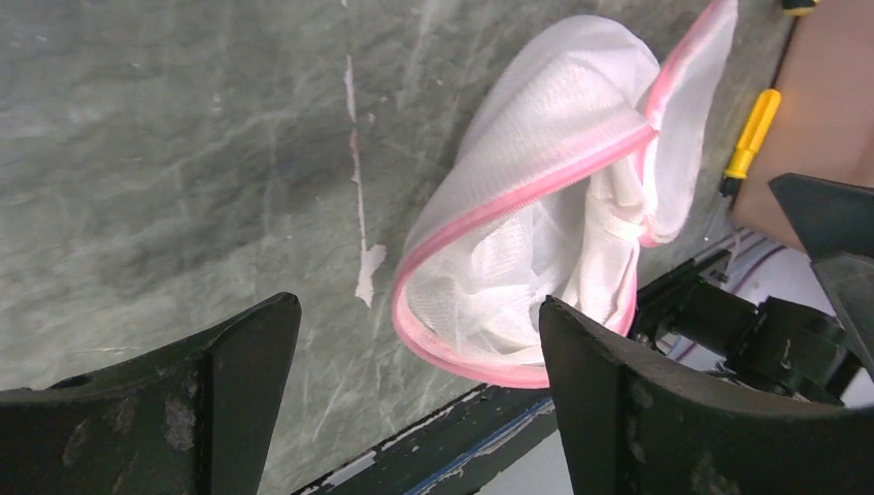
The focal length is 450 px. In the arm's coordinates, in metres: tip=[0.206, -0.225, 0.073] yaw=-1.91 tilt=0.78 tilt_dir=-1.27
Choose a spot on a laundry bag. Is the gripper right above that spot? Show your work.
Laundry bag: at (526, 232)
Going straight down, the gripper lands at: (332, 239)
Offset right in the image ≈ 0.064 m
Offset up in the image ≈ 0.005 m
Image right, in the arm's axes = (cos(yaw), sin(yaw)) = (cos(-1.91), sin(-1.91)) = (-0.333, -0.943)
Image up, in the arm's axes = (-sin(yaw), cos(yaw)) = (0.943, -0.333)
Move = offset right · image right + offset up · image up = 0.064 · (-0.333, -0.943) + 0.005 · (0.943, -0.333) = (-0.017, -0.062) m
Target = tip + move = (0.206, -0.225) + (-0.017, -0.062) = (0.189, -0.287) m
Length of the move = √((-0.017)² + (-0.062)²) = 0.064 m
Lined up (within 0.02 m)? 0.064 ≥ 0.02, so no
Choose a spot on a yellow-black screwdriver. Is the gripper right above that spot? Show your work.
Yellow-black screwdriver: at (747, 146)
Going straight down, the gripper lands at: (332, 239)
Offset right in the image ≈ 0.413 m
Offset up in the image ≈ -0.012 m (measured in the arm's xy plane; from this camera angle, the point appears above the landing spot)
Image right, in the arm's axes = (cos(yaw), sin(yaw)) = (cos(-1.91), sin(-1.91)) = (-0.333, -0.943)
Image up, in the arm's axes = (-sin(yaw), cos(yaw)) = (0.943, -0.333)
Move = offset right · image right + offset up · image up = 0.413 · (-0.333, -0.943) + (-0.012) · (0.943, -0.333) = (-0.149, -0.385) m
Target = tip + move = (0.206, -0.225) + (-0.149, -0.385) = (0.057, -0.610) m
Length of the move = √((-0.149)² + (-0.385)²) = 0.413 m
Lined up (within 0.02 m)? 0.413 ≥ 0.02, so no
